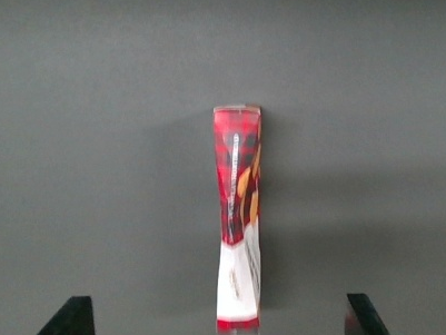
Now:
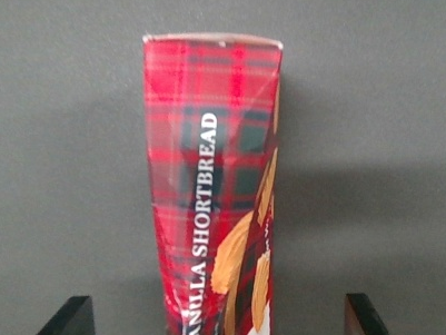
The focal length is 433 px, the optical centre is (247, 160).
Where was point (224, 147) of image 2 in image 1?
[238, 146]
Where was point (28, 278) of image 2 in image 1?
[140, 208]
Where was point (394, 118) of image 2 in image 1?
[315, 128]
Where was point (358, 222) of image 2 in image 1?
[299, 178]
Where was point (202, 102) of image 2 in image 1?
[231, 131]
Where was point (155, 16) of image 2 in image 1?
[201, 81]
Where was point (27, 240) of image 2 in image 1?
[139, 189]
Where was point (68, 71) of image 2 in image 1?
[160, 108]
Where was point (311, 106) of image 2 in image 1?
[276, 123]
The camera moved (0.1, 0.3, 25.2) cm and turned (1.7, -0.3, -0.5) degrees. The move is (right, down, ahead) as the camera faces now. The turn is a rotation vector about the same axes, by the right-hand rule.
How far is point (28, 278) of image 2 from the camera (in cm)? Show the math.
Same point in image 1: (140, 208)
Lens distortion: small
Corrected for the turn = (140, 208) rotated by (-1.7, 0.3, 0.5) degrees = (142, 220)
Disparity in x = 142 − 28 = 114 px
Pixels from centre = 142 − 247 = -105 px
Depth = (focal length × move right − pixels from centre × move ahead) ÷ disparity = (433 × 0.1 − (-105) × 25.2) ÷ 114 = (43.3 − (-2646)) ÷ 114 = 2689.3 ÷ 114 = 23.6 cm
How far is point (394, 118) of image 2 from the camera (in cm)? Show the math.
Same point in image 1: (315, 128)
Lens distortion: small
Corrected for the turn = (315, 128) rotated by (-1.7, 0.3, 0.5) degrees = (317, 141)
Disparity in x = 317 − 394 = -77 px
Pixels from centre = 317 − 247 = 70 px
Depth = (focal length × move right − pixels from centre × move ahead) ÷ disparity = (433 × 0.1 − 70 × 25.2) ÷ (-77) = (43.3 − 1764) ÷ (-77) = -1720.7 ÷ (-77) = 22.3 cm
